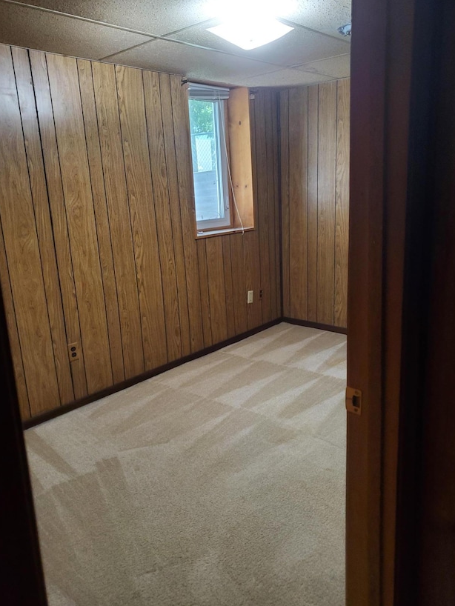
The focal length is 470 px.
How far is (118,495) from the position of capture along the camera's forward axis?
7.25 feet

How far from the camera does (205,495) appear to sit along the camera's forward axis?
219cm

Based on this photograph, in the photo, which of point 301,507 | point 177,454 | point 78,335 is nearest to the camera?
point 301,507

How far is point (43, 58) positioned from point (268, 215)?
2.33 meters

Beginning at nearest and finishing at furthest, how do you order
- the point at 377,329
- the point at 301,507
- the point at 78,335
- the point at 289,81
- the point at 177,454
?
the point at 377,329 → the point at 301,507 → the point at 177,454 → the point at 78,335 → the point at 289,81

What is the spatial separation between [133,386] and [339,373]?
4.93 feet

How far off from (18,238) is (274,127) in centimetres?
261

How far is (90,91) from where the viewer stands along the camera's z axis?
289 centimetres

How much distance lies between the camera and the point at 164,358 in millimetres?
3617

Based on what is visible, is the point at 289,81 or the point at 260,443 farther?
the point at 289,81

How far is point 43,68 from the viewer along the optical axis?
2.66m

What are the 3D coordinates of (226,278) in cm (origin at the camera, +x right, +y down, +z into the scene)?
(-1, -21, 405)

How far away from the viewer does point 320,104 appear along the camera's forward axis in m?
4.03

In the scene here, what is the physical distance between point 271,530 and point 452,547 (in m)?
1.03

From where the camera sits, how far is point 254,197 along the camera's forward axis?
166 inches

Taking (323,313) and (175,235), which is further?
(323,313)

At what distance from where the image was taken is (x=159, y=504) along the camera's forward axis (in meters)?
2.13

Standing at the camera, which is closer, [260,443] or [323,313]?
[260,443]

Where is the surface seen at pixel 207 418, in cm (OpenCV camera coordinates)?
(-12, 71, 289)

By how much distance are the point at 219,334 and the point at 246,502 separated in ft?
6.75

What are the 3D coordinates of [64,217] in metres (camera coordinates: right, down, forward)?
(-0.99, -0.52, 2.86)

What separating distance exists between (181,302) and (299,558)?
7.25 ft

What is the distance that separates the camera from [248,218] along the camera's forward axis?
4.25 metres
